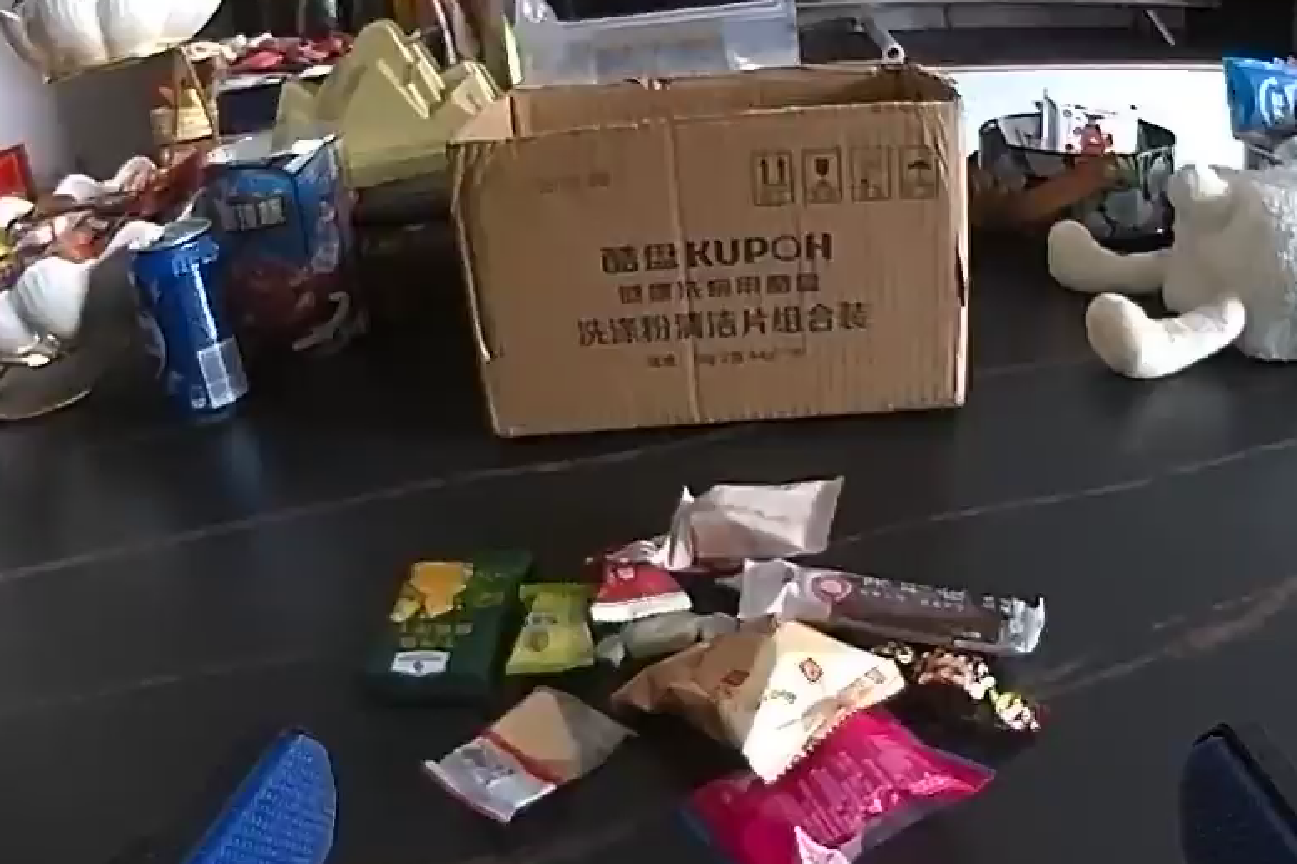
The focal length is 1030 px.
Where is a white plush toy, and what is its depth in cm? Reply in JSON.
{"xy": [1292, 259], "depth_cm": 49.4}
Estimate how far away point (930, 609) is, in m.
0.34
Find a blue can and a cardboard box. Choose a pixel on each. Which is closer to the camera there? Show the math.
Blue can: pixel (178, 268), depth: about 50.9 cm
Cardboard box: pixel (699, 244), depth: about 45.5 cm
Comparison: 45.5 < 50.9
Answer: cardboard box
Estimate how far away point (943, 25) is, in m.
1.79
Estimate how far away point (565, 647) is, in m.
0.36
